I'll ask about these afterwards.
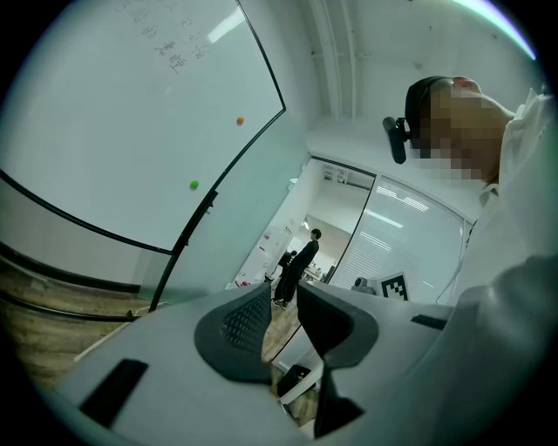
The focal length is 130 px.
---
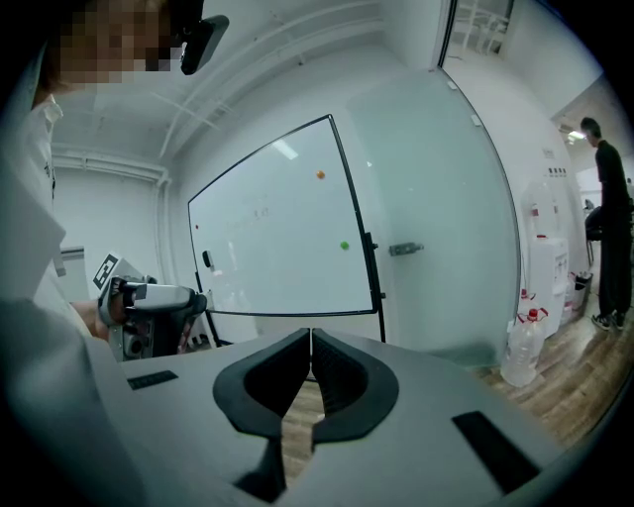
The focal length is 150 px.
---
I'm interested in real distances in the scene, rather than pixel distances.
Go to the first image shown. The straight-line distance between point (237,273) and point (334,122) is 2.64 meters.
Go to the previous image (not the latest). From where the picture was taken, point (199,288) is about 1.25 meters away.
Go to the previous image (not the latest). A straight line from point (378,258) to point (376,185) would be 0.76 meters long.
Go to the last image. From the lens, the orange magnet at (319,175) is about 0.61 meters away.
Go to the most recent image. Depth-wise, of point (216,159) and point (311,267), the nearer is point (311,267).
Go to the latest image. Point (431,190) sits 0.84 meters from the camera.
